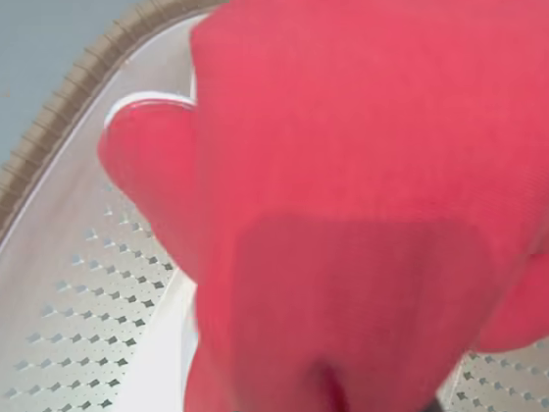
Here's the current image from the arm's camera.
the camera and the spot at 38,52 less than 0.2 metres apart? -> No
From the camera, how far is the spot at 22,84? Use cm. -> 37.8 centimetres
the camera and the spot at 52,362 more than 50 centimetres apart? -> No
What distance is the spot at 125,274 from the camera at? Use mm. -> 234 millimetres
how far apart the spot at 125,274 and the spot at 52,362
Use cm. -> 4.9 centimetres
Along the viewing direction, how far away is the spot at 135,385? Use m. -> 0.263 metres
